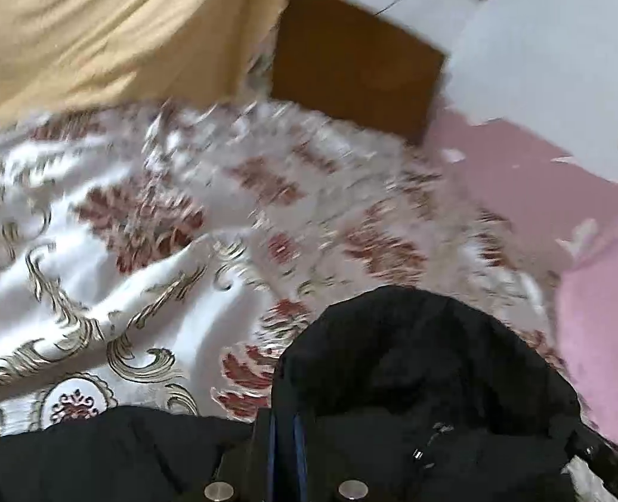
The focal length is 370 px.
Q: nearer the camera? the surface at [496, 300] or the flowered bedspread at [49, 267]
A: The flowered bedspread at [49, 267].
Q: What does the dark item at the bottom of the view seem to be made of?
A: Black fabric
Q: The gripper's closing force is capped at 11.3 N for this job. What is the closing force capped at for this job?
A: 11.3 N
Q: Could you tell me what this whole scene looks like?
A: A black fabric item with round metal snaps lies in front of a shiny, pale cloth patterned with red flowers and scrolls. A yellowish cloth and a brown panel are at the top, and the wall on the right is pink and white with patchy paint.
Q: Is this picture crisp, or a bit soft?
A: Soft and somewhat blurry
